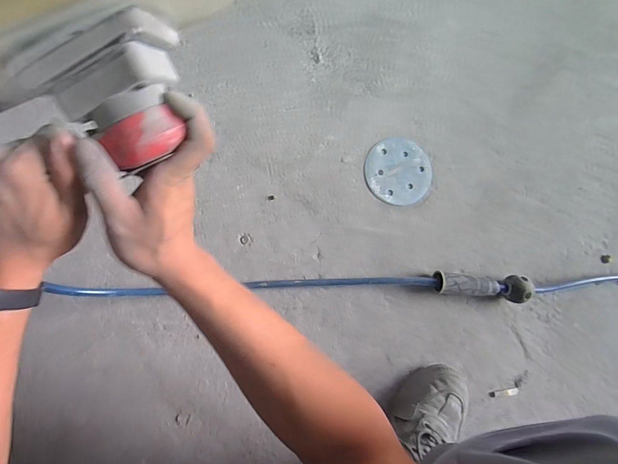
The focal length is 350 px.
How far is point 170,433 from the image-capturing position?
0.504 metres

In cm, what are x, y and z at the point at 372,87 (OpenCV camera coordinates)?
(10.8, -25.7, 63.7)

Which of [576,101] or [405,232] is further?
[576,101]

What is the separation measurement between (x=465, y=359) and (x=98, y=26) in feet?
2.182

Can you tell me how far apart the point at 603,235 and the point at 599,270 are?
62mm

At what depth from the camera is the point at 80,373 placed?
0.487 metres

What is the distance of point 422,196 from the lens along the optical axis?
0.634 metres

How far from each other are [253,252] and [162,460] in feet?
1.108

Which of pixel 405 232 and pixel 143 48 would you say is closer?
pixel 143 48

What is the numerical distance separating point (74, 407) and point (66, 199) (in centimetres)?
41.0

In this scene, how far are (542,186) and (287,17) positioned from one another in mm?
549

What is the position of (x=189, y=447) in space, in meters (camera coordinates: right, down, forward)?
(-0.181, 0.322, 0.508)

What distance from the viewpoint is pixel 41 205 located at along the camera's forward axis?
226 millimetres

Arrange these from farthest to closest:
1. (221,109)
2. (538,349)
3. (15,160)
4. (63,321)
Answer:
(538,349), (221,109), (63,321), (15,160)

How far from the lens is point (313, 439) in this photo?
30.5 centimetres

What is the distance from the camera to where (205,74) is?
58.2 centimetres

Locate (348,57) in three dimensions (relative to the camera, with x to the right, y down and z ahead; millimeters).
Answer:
(65, -310, 635)

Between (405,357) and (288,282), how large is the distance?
0.768ft

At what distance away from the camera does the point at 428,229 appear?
633 millimetres

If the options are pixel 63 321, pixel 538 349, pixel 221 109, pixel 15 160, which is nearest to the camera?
pixel 15 160

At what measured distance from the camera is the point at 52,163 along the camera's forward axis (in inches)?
8.77

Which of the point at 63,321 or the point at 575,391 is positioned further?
the point at 575,391

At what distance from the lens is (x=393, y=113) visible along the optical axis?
64.1 cm
